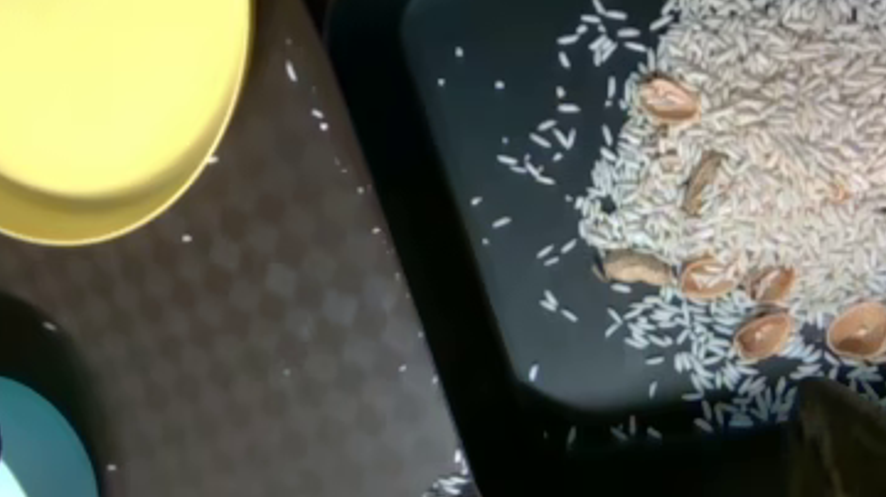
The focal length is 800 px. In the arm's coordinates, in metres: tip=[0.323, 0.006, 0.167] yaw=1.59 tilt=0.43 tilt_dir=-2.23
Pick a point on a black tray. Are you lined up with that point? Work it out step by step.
Black tray: at (586, 483)
Spot straight below the gripper: (565, 177)
Offset right in the picture ≈ 0.013 m
Offset up in the picture ≈ -0.102 m
Picture right, in the arm's axes = (cos(yaw), sin(yaw)) = (cos(1.59), sin(1.59)) = (-0.019, 1.000)
Picture up, in the arm's axes = (-sin(yaw), cos(yaw)) = (-1.000, -0.019)
Move = offset right × picture right + offset up × picture up = 0.013 × (-0.019, 1.000) + (-0.102) × (-1.000, -0.019) = (0.102, 0.015) m
Target = tip + move = (0.323, 0.006) + (0.102, 0.015) = (0.425, 0.021) m
Distance to move = √(0.102² + 0.015²) = 0.103 m
Lined up (within 0.02 m)? 0.103 ≥ 0.02, so no
